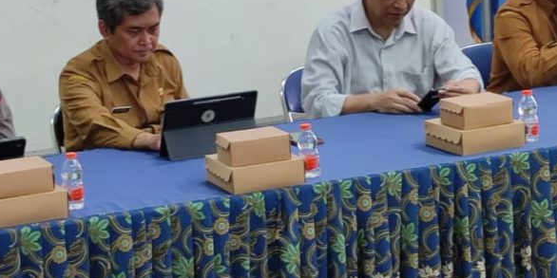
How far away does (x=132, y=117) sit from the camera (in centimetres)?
352

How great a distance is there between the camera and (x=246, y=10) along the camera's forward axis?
4739mm

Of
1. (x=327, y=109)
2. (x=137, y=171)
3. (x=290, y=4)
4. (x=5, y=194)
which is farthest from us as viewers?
(x=290, y=4)

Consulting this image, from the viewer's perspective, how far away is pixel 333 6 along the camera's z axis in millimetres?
4897

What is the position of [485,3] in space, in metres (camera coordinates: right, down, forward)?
(0.89, -0.58, 4.96)

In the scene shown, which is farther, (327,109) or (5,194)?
(327,109)

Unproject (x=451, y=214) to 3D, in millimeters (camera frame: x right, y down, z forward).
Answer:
(416, 183, 2789)

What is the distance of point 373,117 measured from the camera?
139 inches

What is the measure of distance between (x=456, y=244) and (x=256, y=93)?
0.72 meters

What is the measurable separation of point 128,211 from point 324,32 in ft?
5.11

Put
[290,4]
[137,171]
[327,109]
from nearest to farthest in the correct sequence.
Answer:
1. [137,171]
2. [327,109]
3. [290,4]

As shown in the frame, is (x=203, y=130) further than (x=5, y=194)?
Yes

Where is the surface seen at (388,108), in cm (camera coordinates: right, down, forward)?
(34, -9, 356)

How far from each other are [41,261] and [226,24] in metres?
2.41

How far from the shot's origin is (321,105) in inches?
149

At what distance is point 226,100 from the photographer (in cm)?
314

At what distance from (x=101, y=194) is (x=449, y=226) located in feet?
2.72

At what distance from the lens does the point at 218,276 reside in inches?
102

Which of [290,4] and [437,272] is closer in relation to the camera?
[437,272]

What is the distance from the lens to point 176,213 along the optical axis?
8.39 ft

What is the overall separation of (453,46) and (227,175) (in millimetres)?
1563

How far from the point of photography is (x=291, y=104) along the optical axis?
398 centimetres

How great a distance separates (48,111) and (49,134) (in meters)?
0.10
